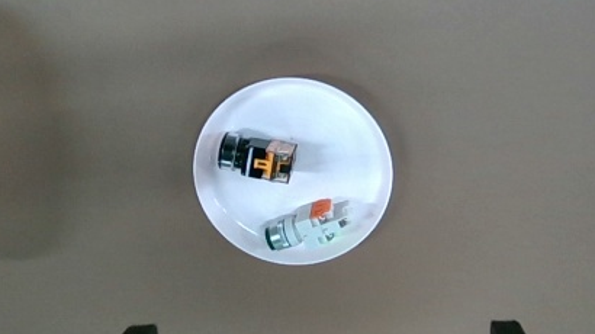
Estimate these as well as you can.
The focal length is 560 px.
* **approach-axis distance from the gripper tips to the plate at (x=337, y=134):** 14.4 inches
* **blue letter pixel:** blue letter not visible
